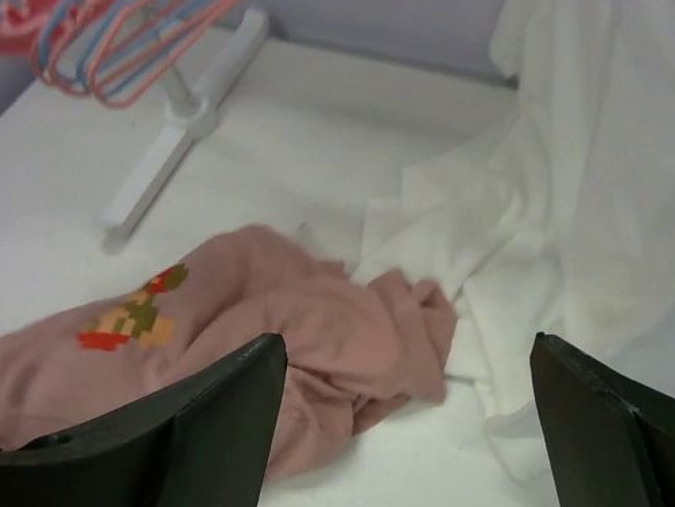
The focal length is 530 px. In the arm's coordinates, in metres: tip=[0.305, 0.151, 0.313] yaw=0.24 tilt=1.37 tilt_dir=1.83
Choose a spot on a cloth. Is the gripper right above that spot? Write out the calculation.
Cloth: pixel (367, 347)
Where the gripper would land: (447, 491)
Gap right in the image ≈ -0.064 m
Gap up in the image ≈ 0.111 m
Image right, in the arm's axes = (cos(yaw), sin(yaw)) = (cos(0.24), sin(0.24)) = (0.971, 0.238)
Image up, in the arm's axes = (-sin(yaw), cos(yaw)) = (-0.238, 0.971)
Move = gap right · image right + gap up · image up = -0.064 · (0.971, 0.238) + 0.111 · (-0.238, 0.971) = (-0.089, 0.093) m
New position = tip + move = (0.305, 0.151) + (-0.089, 0.093) = (0.216, 0.244) m
Length of the move = √((-0.089)² + 0.093²) = 0.129 m
Lined up (within 0.02 m)? 0.129 ≥ 0.02, so no
